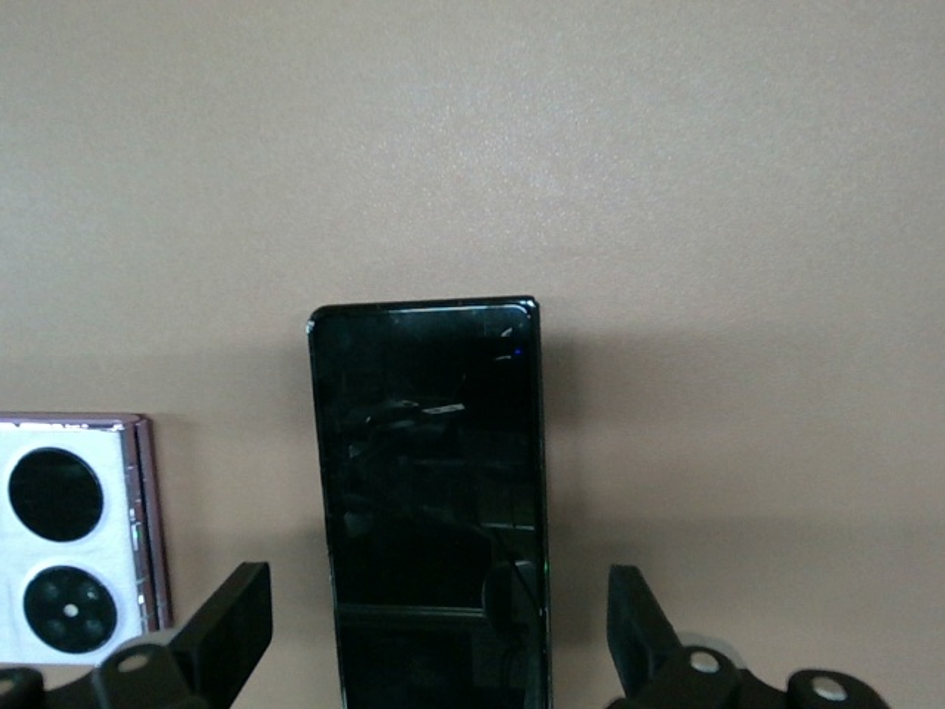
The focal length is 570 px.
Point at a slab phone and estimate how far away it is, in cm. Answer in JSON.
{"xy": [430, 502], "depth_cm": 17.5}
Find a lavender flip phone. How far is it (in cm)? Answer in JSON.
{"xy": [74, 538], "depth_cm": 18.5}
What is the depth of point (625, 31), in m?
0.163
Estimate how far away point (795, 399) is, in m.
0.177
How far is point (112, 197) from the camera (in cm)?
18.1
